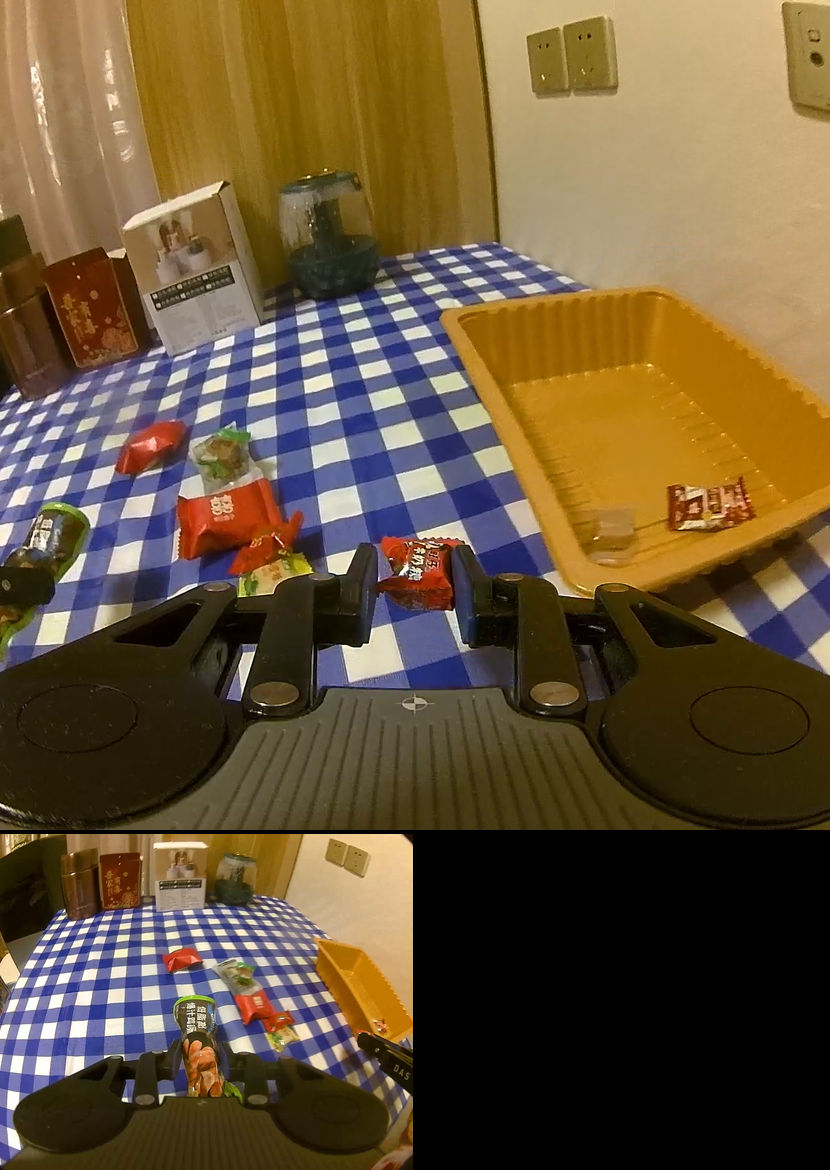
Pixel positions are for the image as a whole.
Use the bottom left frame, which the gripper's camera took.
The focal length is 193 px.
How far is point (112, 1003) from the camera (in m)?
0.269
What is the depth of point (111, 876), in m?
0.387
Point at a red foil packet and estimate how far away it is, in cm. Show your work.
Pixel: (181, 958)
Endpoints: (164, 964), (199, 954)
Size in the image = √((199 − 164)² + (964 − 954)²) = 36 px
Physical size ≈ 6.2 cm
Depth = focal length × physical size ÷ size in the image = 193 × 6.2 ÷ 36 = 33.2 cm
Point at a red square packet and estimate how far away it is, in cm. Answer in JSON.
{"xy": [254, 1006], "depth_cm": 26.1}
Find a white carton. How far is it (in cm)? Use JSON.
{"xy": [180, 877], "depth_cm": 41.6}
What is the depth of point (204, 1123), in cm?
4.9
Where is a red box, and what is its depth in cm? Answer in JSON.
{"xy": [120, 881], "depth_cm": 40.5}
